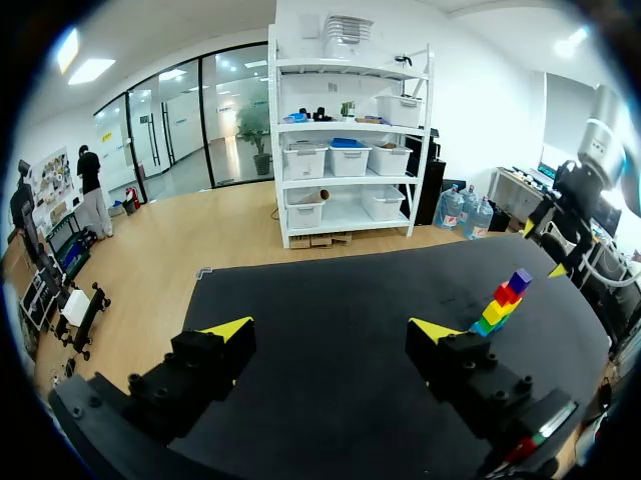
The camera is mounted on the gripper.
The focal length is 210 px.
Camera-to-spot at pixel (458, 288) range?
Roughly 0.4 m
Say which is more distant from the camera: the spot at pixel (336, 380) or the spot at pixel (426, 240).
The spot at pixel (426, 240)
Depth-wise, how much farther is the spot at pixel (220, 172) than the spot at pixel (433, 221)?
Roughly 0.7 m
